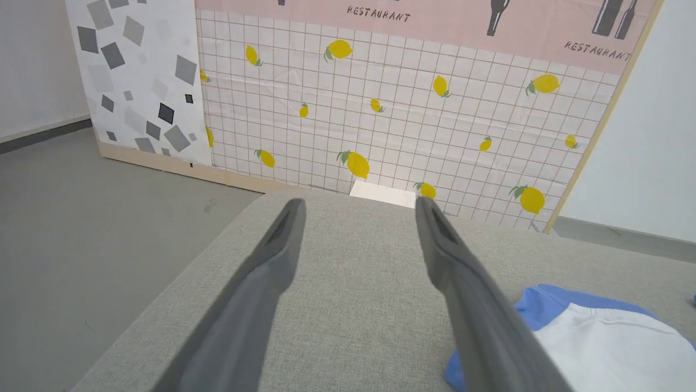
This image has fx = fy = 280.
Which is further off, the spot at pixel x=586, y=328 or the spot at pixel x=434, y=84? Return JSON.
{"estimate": "spot at pixel x=434, y=84"}
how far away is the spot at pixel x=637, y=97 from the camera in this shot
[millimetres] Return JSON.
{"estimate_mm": 873}
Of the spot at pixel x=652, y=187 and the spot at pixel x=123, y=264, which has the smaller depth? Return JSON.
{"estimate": "spot at pixel x=123, y=264"}
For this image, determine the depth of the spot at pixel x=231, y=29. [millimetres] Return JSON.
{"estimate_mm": 849}
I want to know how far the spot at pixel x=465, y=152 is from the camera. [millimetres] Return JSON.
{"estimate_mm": 890}
